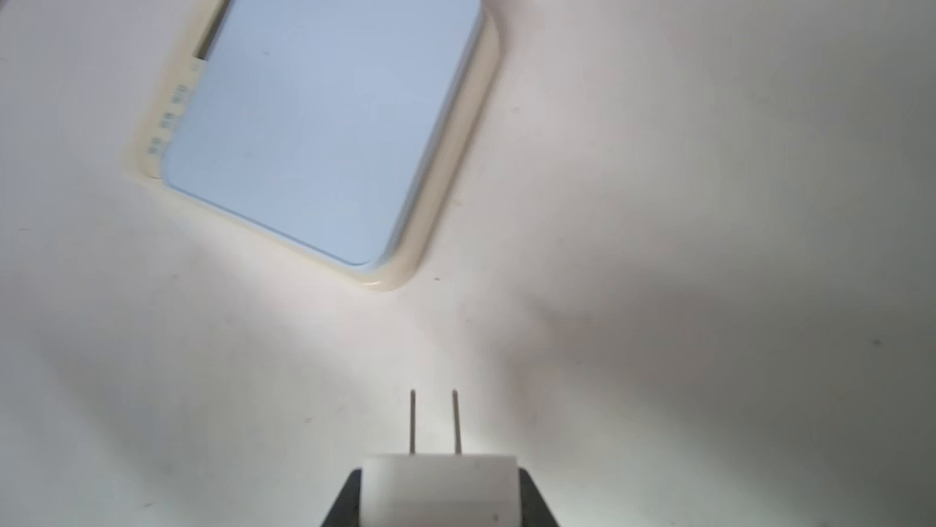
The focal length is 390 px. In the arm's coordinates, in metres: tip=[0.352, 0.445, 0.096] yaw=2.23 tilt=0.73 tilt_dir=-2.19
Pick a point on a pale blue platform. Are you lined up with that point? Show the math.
Pale blue platform: at (337, 61)
Going straight down, the gripper lands at: (437, 489)
Gap right in the image ≈ -0.059 m
Gap up in the image ≈ 0.154 m
Image right, in the arm's axes = (cos(yaw), sin(yaw)) = (cos(2.23), sin(2.23)) = (-0.612, 0.790)
Image up, in the arm's axes = (-sin(yaw), cos(yaw)) = (-0.790, -0.612)
Move = gap right × image right + gap up × image up = -0.059 × (-0.612, 0.790) + 0.154 × (-0.790, -0.612) = (-0.086, -0.141) m
Goal = tip + move = (0.352, 0.445) + (-0.086, -0.141) = (0.266, 0.304) m
Length of the move = √((-0.086)² + (-0.141)²) = 0.165 m
Lined up (within 0.02 m)? 0.165 ≥ 0.02, so no
